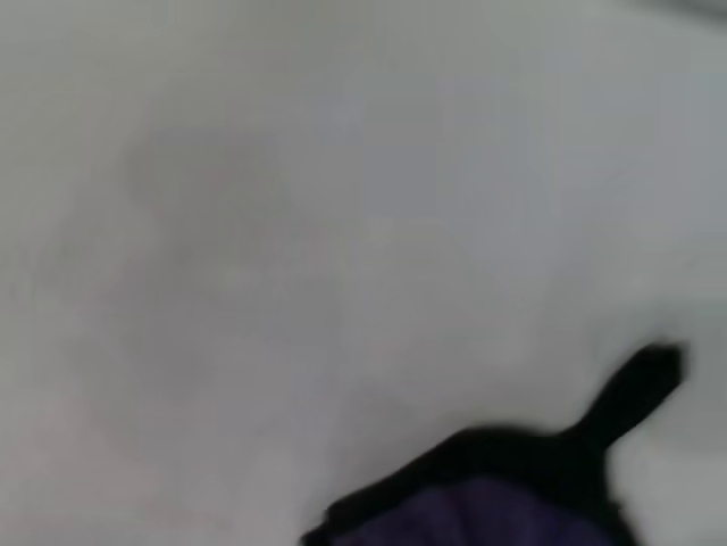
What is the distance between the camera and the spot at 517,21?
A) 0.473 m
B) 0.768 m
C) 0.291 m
C)
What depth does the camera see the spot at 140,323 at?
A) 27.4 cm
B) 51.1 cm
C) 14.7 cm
A)
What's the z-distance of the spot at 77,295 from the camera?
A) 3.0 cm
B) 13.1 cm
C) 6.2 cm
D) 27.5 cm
D)
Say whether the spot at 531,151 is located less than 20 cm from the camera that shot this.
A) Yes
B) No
B)
